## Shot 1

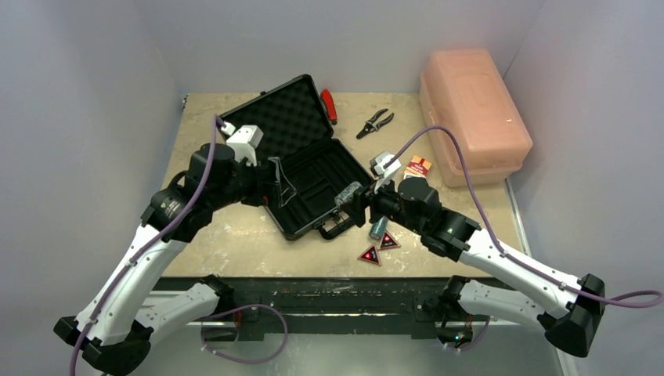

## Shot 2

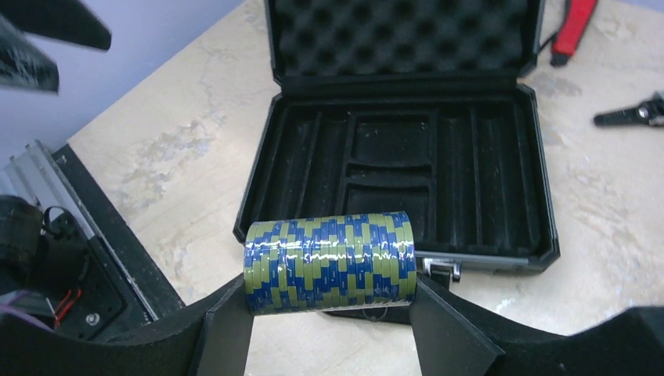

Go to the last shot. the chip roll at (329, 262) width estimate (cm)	3.7
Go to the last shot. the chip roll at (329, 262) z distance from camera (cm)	12.8
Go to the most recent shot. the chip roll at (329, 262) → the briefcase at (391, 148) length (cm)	32.2
